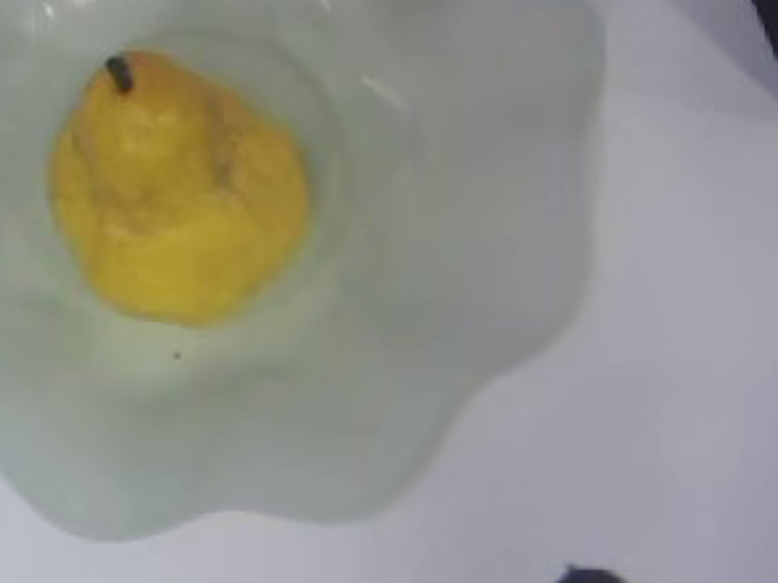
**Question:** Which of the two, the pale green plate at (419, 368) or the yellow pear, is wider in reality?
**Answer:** pale green plate

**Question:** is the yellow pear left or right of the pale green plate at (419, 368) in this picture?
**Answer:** left

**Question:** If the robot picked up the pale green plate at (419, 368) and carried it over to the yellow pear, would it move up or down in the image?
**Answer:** up

